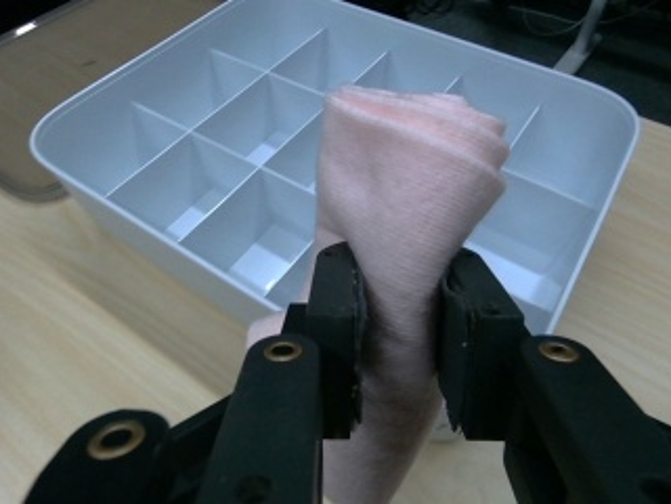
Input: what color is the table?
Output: It's a light wood color.
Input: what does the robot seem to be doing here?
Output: It seems to be putting a folded piece of fabric into a divided organizer, or taking it out.
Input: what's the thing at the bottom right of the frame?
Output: That's one of the gripper's black fingers.
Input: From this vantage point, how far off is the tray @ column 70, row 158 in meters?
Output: 0.302 meters.
